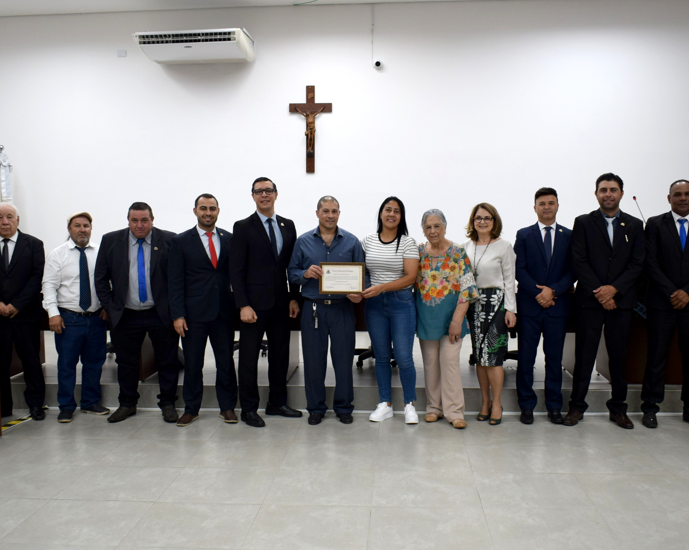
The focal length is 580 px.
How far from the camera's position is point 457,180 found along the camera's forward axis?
670 centimetres

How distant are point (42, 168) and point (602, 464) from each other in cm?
684

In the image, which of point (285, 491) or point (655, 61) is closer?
point (285, 491)

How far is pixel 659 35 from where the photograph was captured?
6.49m

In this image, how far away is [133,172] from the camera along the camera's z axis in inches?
274

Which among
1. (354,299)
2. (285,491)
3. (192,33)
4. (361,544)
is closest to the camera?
(361,544)

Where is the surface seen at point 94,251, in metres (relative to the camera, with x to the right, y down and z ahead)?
(-1.88, -0.17, 4.35)

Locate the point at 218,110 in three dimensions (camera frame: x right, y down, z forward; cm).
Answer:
(-149, -194, 686)

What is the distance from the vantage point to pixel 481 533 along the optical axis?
2.50 m

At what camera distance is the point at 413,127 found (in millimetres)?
6707

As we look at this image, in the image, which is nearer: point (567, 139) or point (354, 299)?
point (354, 299)

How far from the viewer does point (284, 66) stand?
6790 millimetres

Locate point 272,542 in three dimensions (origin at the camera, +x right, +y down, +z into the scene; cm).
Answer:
(-31, 114, 243)

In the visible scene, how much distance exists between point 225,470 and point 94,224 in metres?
4.83

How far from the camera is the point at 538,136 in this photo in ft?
21.8

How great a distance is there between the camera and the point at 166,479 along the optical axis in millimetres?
3102

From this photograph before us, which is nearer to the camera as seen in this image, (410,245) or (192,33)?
(410,245)

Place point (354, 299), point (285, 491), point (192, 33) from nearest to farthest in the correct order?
point (285, 491), point (354, 299), point (192, 33)

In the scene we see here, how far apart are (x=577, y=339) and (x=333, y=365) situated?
1700 millimetres

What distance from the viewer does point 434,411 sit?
404 centimetres

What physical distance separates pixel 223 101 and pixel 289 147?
0.96 m

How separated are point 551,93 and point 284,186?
3.23 meters

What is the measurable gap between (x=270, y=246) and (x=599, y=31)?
4.95m
